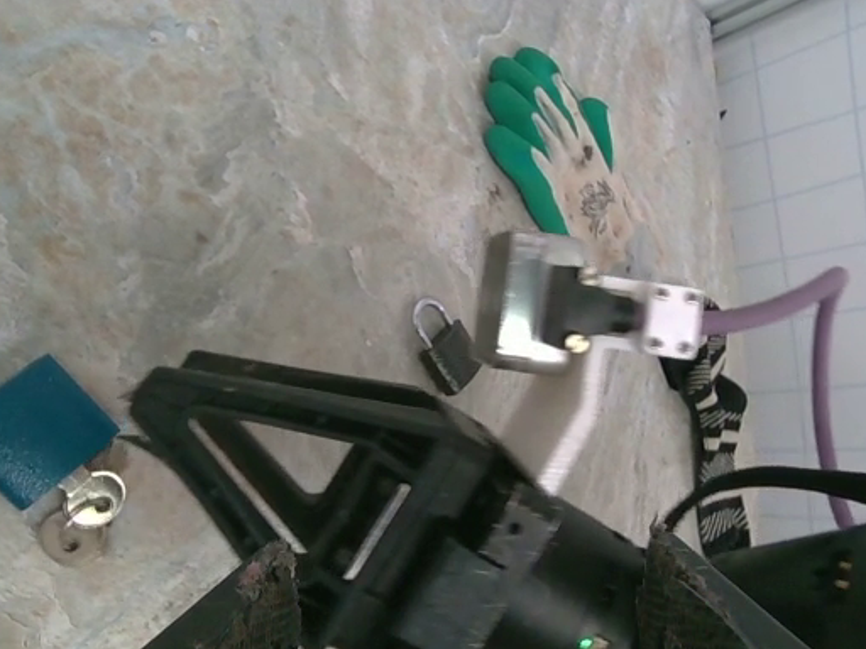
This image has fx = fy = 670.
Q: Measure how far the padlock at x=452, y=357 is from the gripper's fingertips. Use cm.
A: 25.5 centimeters
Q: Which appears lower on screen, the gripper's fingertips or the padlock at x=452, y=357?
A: the gripper's fingertips
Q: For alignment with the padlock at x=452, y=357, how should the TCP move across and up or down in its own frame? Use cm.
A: left by 0.6 centimeters, then down by 9.3 centimeters
